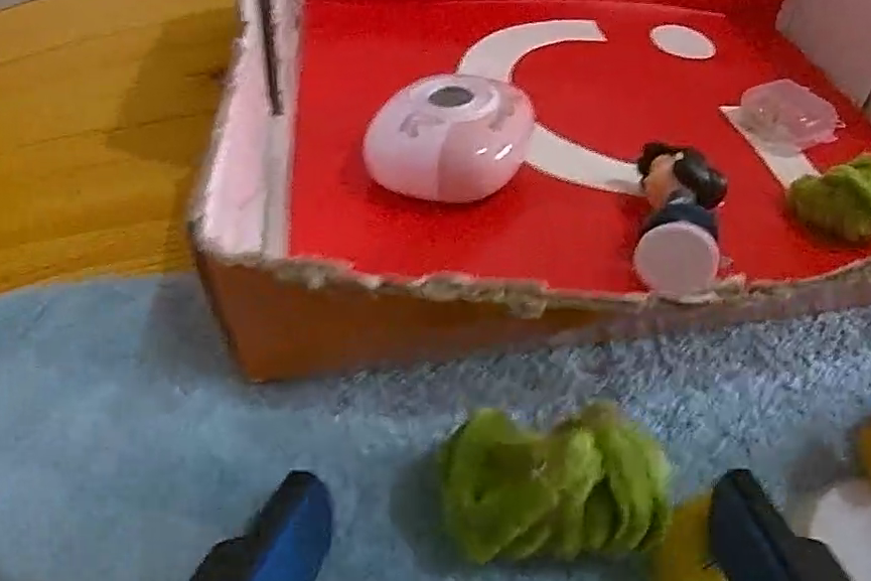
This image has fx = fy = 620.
Okay, and how long is the green fluffy ball @ (554, 485)? In centimetres, please. Just the number.
Answer: 4.5
Where along the depth axis is the green fluffy ball @ (554, 485), counting from the camera? In centimetres, please. Just the number.
Answer: 10.7
What's the range from the camera to the blue towel @ (116, 425)? In centimetres, please. Just the number.
Answer: 12.6
